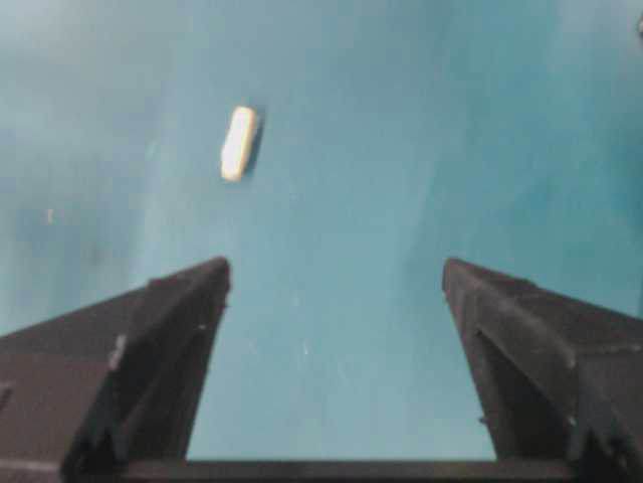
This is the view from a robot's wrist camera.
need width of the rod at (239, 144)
about 0.4 inches
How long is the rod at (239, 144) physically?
about 1.2 inches
